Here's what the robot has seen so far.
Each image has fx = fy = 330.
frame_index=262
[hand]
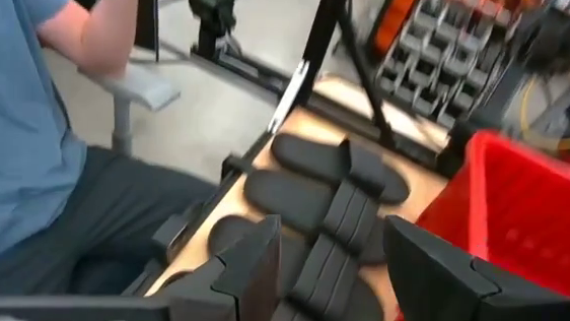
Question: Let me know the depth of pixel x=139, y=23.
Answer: Approx. 1.93 metres

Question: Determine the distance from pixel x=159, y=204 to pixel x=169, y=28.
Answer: Approx. 2.09 metres

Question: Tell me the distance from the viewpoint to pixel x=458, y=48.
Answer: Approx. 1.98 metres

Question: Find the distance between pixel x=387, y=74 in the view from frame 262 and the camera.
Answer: Approx. 2.27 metres

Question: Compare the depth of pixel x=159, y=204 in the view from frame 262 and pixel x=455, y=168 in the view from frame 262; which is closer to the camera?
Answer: Pixel x=159, y=204 in the view from frame 262

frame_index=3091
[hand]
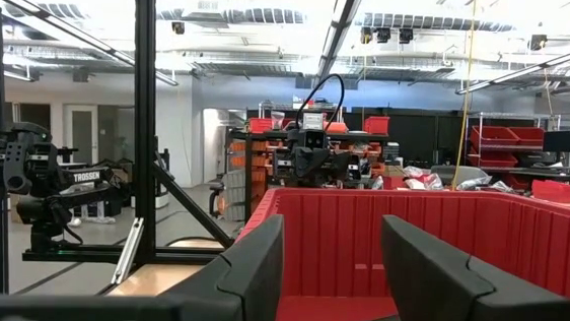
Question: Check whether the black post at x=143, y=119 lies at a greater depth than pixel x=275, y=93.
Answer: No

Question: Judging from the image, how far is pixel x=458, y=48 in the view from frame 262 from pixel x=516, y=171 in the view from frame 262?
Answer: Approx. 1.82 metres

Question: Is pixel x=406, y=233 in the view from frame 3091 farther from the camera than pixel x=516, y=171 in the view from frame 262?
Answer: No

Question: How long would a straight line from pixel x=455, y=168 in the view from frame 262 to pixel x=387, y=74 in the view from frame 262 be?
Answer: Approx. 1.74 metres

